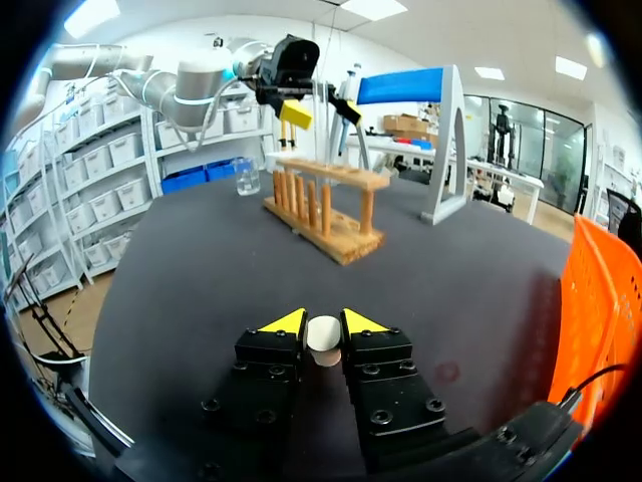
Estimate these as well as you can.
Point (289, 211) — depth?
I'd estimate 13.0 in.

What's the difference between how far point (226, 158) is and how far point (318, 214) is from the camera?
Point (226, 158) sits 70.0 in further back.

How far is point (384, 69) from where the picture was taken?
Approximately 108.3 in.

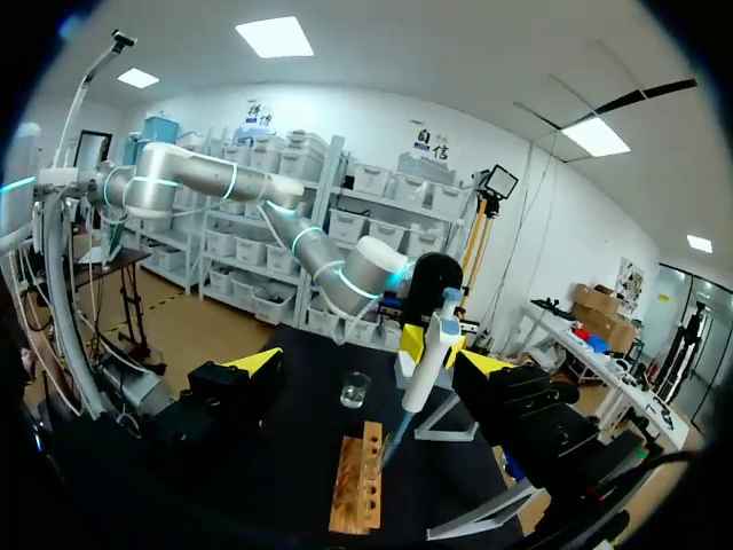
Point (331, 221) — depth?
I'd estimate 73.0 in.

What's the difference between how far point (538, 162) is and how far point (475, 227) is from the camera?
Point (538, 162) sits 17.6 in further back.

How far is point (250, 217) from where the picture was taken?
Approximately 78.4 in.

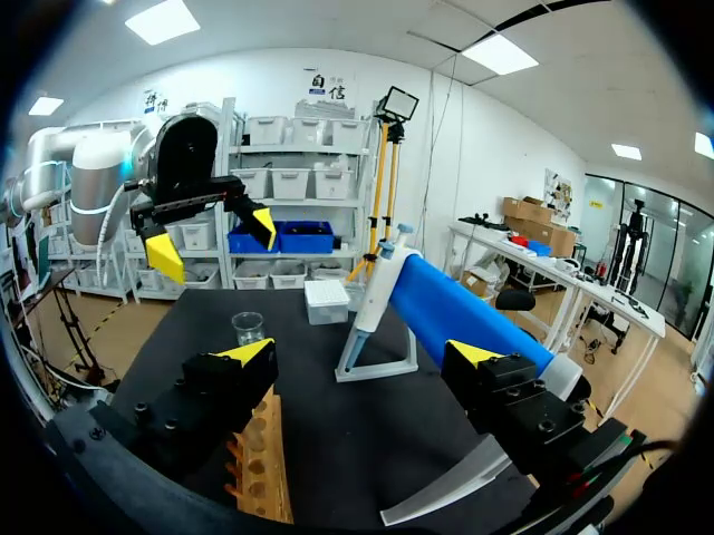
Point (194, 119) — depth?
I'd estimate 6.0 in.

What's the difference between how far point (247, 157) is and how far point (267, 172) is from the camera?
Point (247, 157) sits 11.6 in further back.

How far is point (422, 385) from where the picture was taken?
Approximately 15.6 in.

